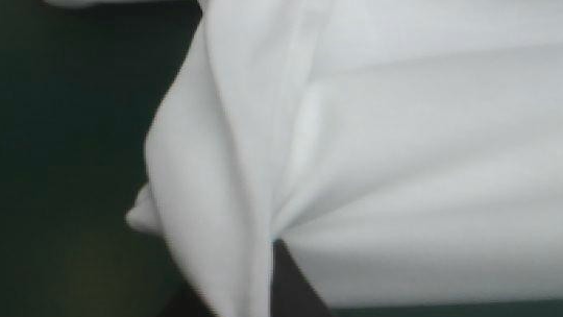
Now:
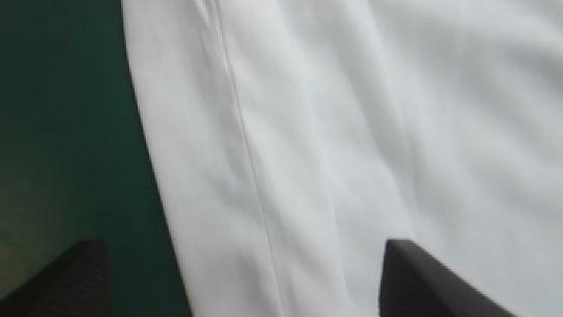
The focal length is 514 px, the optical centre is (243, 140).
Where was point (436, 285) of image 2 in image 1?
on the gripper
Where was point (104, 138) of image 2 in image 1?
out of view
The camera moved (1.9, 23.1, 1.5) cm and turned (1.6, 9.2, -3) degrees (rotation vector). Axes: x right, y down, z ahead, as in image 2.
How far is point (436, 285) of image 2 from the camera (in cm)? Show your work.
Same point in image 1: it moves with the camera, so can't triangulate
Depth ≈ 9.4 cm
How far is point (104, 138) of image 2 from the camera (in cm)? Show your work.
Same point in image 1: out of view, so can't triangulate
Depth ≈ 20.3 cm
